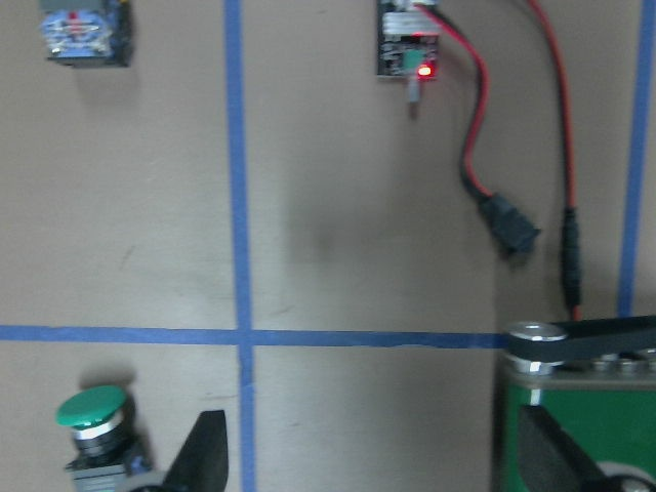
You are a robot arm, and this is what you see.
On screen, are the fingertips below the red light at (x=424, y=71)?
yes

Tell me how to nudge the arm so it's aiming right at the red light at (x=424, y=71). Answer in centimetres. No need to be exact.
4 cm to the right, 14 cm up

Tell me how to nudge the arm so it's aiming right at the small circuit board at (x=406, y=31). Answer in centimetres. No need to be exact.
3 cm to the right, 16 cm up

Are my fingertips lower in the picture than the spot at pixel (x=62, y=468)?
no

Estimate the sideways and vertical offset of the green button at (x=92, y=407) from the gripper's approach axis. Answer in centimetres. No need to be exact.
15 cm to the left, 5 cm down

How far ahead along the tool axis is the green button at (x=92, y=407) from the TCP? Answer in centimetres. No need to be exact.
11 cm

